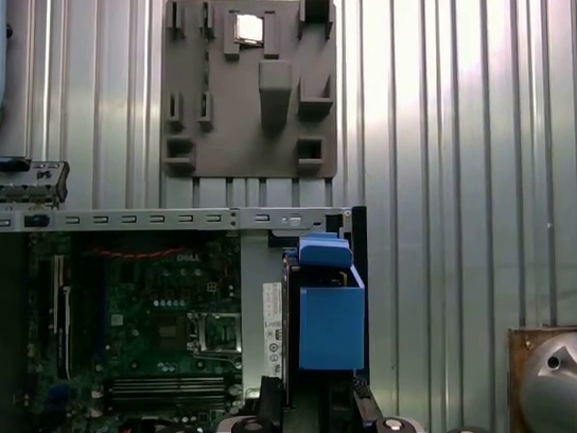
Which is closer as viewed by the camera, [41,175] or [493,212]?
[41,175]

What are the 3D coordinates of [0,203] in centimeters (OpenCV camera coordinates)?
(-25.4, -1.2, 36.8)

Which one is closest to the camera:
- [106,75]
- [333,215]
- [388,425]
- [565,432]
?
[388,425]

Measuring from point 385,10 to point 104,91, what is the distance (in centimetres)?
35.9

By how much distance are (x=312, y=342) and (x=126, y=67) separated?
0.48 m

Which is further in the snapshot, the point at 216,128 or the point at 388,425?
the point at 216,128

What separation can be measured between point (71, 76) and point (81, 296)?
0.27 m

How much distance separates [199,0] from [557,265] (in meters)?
0.54

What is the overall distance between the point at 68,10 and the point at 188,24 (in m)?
0.15

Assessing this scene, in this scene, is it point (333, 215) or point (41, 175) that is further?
point (41, 175)

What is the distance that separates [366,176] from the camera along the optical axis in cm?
50.7

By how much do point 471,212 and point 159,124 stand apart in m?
0.39

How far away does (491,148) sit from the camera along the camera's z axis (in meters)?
0.51

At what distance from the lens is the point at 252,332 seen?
340 mm

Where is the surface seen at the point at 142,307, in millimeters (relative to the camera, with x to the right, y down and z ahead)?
(-165, 103, 473)

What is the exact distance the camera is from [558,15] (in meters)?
0.53

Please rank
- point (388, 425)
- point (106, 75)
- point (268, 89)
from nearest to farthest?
point (388, 425) < point (268, 89) < point (106, 75)

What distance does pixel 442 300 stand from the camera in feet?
1.65

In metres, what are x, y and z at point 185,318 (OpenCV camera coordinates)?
(-0.117, 0.116, 0.473)

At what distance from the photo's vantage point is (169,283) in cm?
47.6

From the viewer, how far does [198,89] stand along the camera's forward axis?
49.7 cm

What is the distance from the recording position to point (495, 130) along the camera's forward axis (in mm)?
516

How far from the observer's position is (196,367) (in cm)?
47.1
